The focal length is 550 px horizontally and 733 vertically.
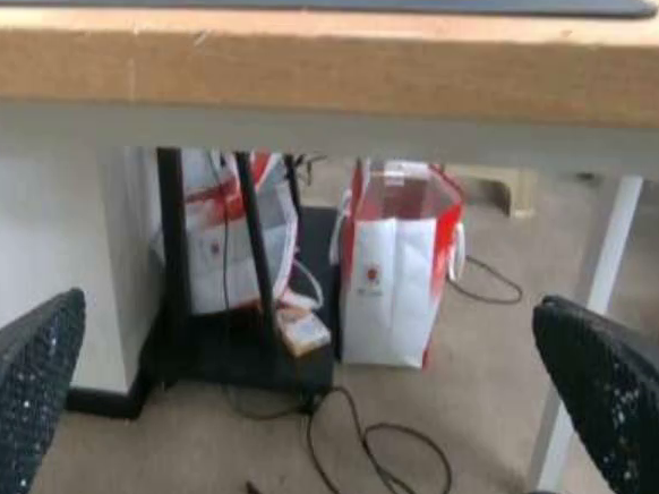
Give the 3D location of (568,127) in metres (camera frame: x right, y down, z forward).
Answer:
(0.085, -0.032, 0.211)

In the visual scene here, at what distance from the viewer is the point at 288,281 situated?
1.318m

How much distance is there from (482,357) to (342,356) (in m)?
0.341

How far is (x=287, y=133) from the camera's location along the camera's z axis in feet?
0.729

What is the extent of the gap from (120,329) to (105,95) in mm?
931

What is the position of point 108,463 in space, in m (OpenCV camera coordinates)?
(-0.445, 0.330, 1.057)

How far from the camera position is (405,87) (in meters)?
0.206

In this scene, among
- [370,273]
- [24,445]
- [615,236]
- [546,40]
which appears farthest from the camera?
[370,273]

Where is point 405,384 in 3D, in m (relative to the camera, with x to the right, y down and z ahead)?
(0.174, 0.239, 1.281)

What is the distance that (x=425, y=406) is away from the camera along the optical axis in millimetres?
1236

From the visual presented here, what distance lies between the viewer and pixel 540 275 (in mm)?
1622

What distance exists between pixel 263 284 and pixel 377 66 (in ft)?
3.101

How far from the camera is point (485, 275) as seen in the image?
1623 mm

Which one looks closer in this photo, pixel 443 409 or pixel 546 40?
pixel 546 40

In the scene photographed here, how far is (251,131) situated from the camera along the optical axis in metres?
0.224

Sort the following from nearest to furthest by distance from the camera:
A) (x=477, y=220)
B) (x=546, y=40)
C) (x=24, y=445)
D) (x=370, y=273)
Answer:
(x=24, y=445)
(x=546, y=40)
(x=370, y=273)
(x=477, y=220)

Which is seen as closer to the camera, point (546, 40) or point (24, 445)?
point (24, 445)

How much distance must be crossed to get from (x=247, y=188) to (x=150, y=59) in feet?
2.953

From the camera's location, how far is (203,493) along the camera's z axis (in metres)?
1.026

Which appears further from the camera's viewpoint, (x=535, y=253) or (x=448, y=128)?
(x=535, y=253)

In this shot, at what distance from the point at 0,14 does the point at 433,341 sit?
1.270m

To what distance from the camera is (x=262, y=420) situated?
1.170 m

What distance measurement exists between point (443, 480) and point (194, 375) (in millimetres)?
532
